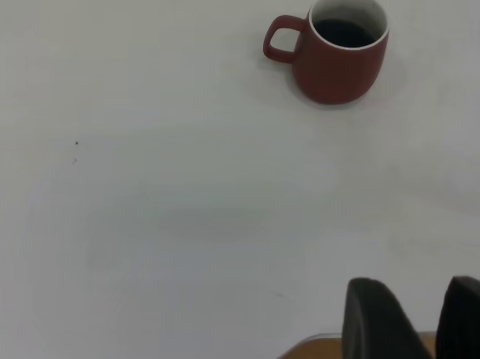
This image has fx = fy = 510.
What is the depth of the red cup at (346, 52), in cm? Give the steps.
Real size ≈ 10.1 cm
Opposite edges: (307, 15), (374, 80)
Size in the image = √((374 - 307)² + (80 - 15)²) = 93 px
Distance from the camera = focal length × real size / size in the image = 510 × 10.1 / 93 = 55.4 cm
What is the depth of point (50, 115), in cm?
56.7
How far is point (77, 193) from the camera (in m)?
0.526
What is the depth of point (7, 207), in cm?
52.0
